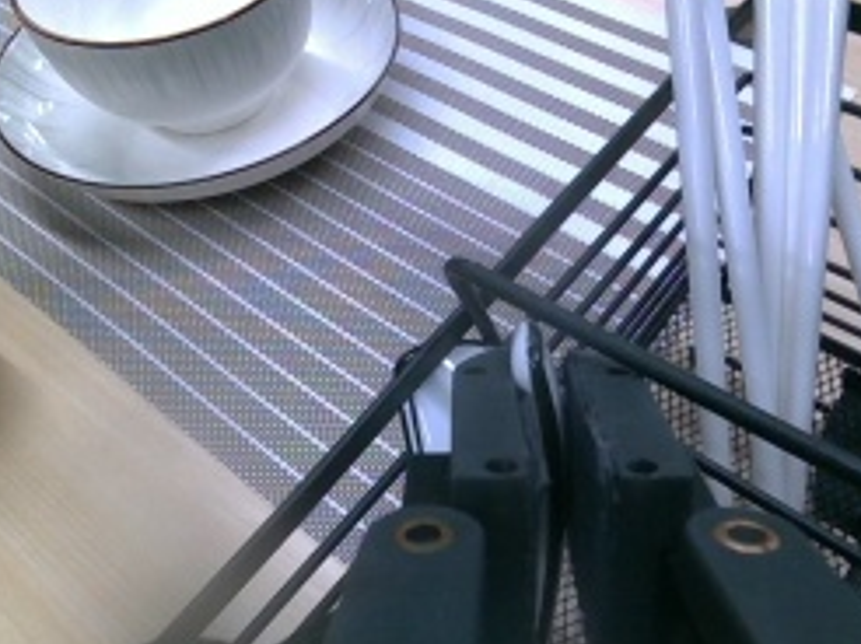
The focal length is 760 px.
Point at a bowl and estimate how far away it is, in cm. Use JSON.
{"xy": [201, 68], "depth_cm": 27.9}
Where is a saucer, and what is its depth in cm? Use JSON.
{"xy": [138, 162], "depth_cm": 33.1}
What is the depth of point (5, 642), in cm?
22.5
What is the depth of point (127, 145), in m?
0.339
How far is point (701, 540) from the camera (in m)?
0.070
